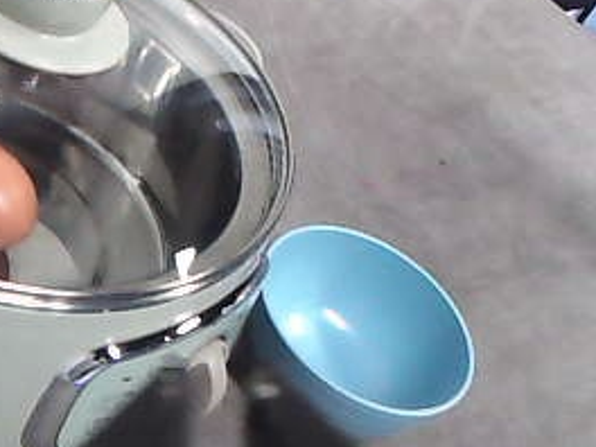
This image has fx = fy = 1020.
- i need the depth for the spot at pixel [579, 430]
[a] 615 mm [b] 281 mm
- a
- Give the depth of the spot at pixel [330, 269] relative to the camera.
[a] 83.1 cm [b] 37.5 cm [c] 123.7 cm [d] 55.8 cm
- d
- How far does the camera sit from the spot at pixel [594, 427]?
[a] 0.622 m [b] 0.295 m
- a
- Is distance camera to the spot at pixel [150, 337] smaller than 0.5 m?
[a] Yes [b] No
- a
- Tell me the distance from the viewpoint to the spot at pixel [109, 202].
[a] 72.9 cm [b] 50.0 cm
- b
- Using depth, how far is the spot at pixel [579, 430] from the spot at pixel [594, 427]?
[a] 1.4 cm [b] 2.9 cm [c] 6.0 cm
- a
